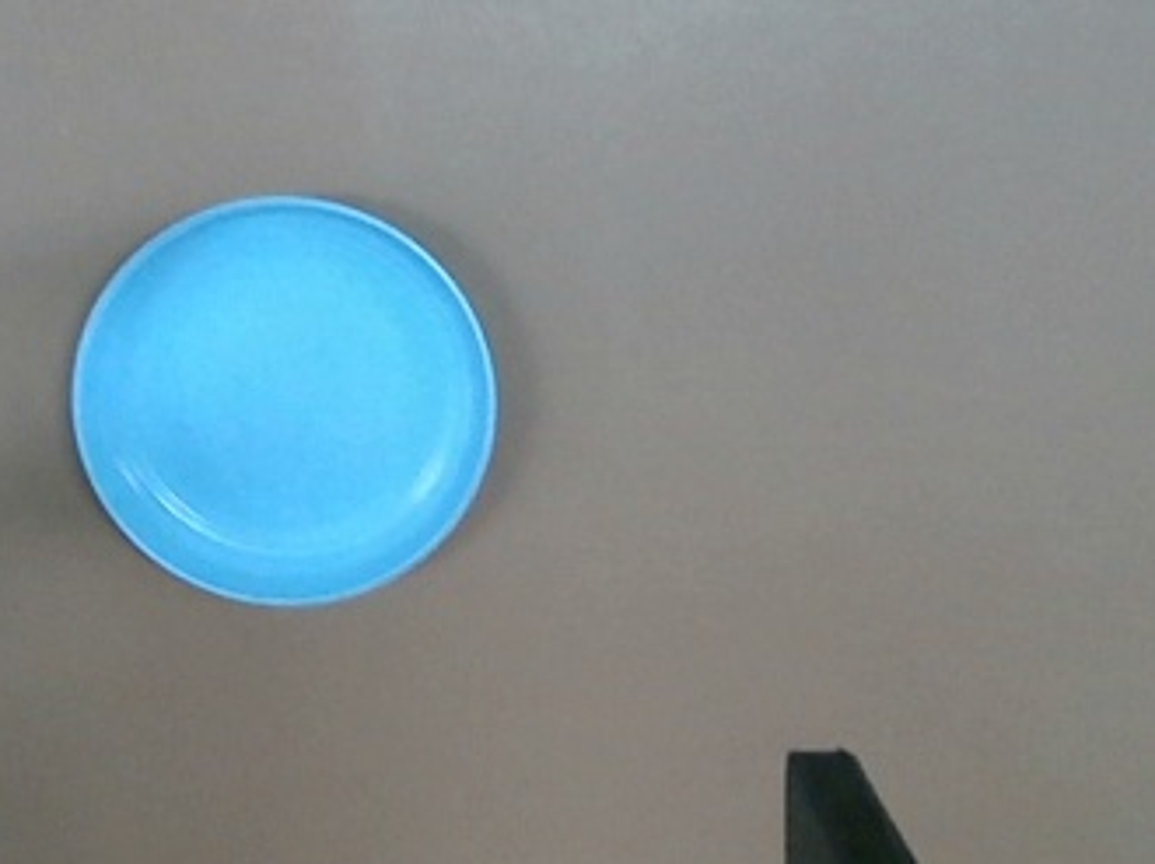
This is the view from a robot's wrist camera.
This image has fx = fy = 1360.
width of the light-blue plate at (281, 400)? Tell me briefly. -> Best guess: 202 millimetres.
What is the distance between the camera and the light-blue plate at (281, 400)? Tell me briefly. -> 658 millimetres.
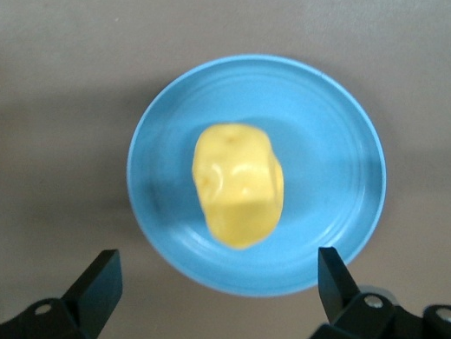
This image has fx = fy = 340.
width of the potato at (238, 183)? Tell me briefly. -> Best guess: 67 millimetres.
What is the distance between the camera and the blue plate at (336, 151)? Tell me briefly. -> 265 millimetres.
